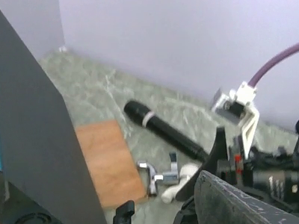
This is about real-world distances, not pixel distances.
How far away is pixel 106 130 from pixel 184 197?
0.294 meters

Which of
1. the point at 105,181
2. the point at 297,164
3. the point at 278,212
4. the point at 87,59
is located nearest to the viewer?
the point at 278,212

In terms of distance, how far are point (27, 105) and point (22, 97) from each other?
14mm

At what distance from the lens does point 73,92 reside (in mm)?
819

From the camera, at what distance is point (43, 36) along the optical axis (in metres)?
0.913

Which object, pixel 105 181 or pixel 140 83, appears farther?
pixel 140 83

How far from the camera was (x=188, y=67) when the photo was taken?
0.834 meters

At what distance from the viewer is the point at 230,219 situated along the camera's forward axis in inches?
4.15

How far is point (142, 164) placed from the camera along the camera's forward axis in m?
0.629

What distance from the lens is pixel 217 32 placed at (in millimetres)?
743

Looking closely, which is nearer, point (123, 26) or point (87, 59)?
point (123, 26)

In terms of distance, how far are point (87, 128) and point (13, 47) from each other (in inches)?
9.71

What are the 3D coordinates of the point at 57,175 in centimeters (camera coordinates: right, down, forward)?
(-11.5, 8.0, 39.0)

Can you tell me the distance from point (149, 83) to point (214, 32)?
0.689 ft

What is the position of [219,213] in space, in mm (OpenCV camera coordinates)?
(25, 36, 115)

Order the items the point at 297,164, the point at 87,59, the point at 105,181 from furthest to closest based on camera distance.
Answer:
the point at 87,59 > the point at 105,181 > the point at 297,164

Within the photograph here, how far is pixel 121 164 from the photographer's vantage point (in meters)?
0.630

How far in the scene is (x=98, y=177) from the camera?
0.601m

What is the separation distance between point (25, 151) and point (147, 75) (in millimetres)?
619

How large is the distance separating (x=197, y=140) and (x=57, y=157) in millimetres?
364

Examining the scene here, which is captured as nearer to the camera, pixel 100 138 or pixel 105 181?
pixel 105 181

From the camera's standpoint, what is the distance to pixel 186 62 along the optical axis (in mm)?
826

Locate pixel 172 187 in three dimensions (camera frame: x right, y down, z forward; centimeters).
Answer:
(4.0, 13.9, 59.0)
